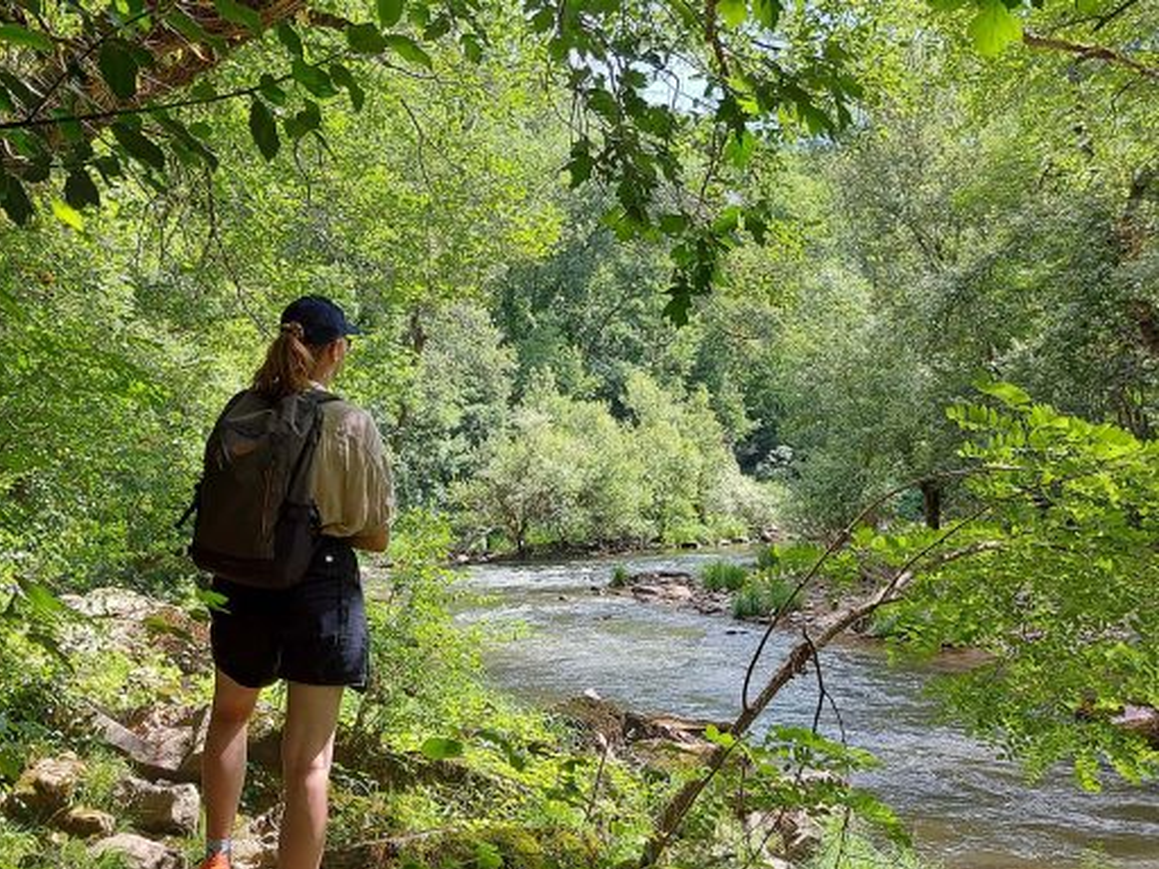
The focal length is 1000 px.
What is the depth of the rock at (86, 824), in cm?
496.5
